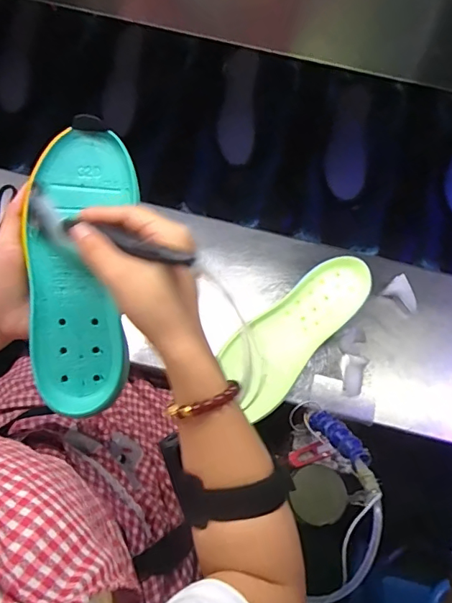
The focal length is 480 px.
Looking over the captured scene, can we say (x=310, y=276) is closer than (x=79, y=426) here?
No

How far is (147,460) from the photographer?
22.79 inches

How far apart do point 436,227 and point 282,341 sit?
0.334 meters

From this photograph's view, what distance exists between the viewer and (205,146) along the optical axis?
795 mm

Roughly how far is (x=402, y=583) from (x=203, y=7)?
1102 millimetres

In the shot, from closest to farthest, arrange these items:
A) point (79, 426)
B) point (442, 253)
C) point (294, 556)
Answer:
point (294, 556) < point (79, 426) < point (442, 253)

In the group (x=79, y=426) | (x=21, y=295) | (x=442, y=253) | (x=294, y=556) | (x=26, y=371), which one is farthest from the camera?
(x=442, y=253)

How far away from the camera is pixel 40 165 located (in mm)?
380

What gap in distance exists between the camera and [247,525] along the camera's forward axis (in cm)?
31.6

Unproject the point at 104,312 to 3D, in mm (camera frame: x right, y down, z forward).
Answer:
(-99, 9, 389)

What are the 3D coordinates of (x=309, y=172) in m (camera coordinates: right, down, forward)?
(0.141, -0.220, 0.830)

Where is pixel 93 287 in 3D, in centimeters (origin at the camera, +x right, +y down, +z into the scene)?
(-10.8, -1.2, 38.9)

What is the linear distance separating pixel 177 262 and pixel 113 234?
0.057m

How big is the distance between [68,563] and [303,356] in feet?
1.447

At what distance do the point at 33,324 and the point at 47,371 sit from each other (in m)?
0.039

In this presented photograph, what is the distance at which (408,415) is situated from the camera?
2.133 ft

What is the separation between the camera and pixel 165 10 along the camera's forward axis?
551 mm

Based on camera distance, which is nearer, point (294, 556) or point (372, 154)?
point (294, 556)

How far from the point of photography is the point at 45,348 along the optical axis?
379 mm

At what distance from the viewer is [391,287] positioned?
690mm

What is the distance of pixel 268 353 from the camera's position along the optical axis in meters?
0.639

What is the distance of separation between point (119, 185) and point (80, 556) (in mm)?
269
